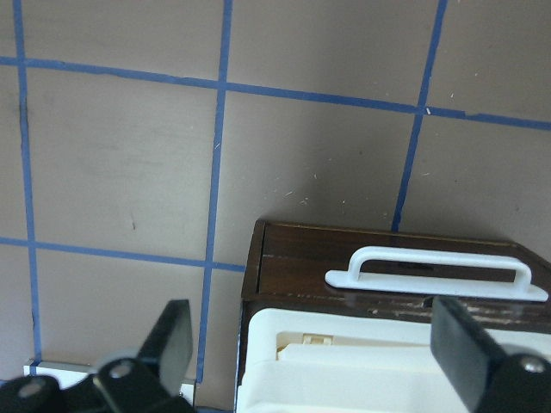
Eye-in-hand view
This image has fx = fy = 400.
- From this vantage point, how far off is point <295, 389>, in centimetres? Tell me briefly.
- From where the picture was taken, point <295, 389> is about 24.4 centimetres away.
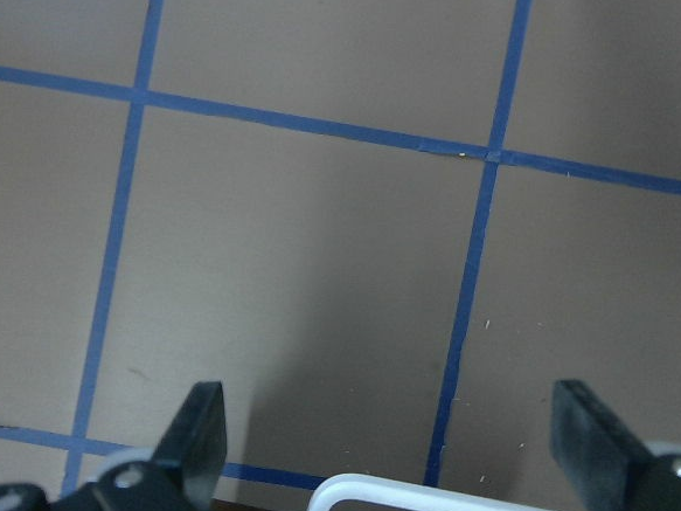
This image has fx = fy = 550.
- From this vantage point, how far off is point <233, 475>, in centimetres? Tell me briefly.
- From where the picture was taken, point <233, 475> is about 37.1 centimetres away.
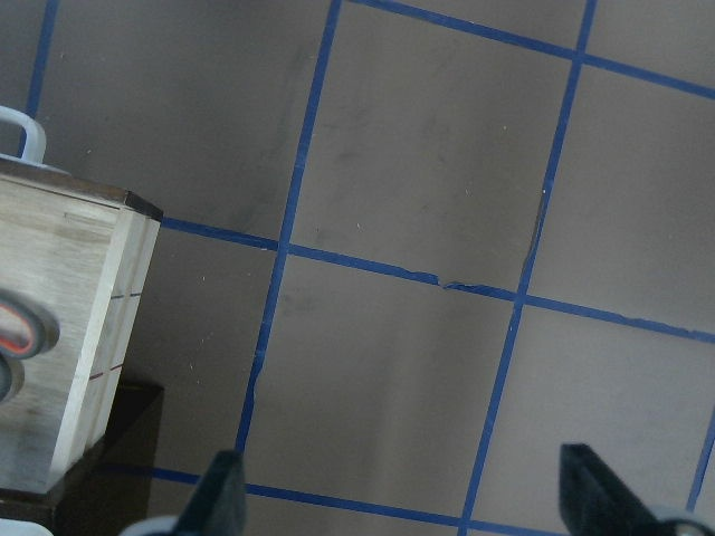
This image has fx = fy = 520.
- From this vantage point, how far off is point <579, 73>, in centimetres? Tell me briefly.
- From where the picture was taken, point <579, 73> is about 49.8 centimetres away.
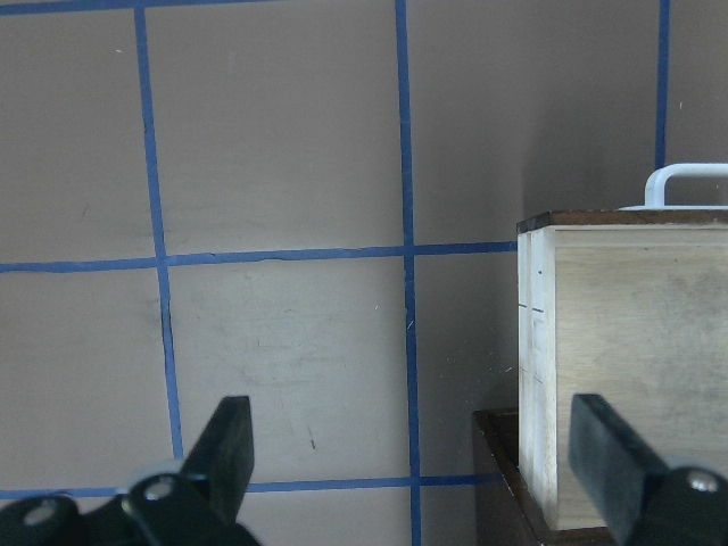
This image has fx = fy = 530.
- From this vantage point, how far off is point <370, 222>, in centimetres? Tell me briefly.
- From where the picture was taken, point <370, 222> is about 51.0 centimetres away.
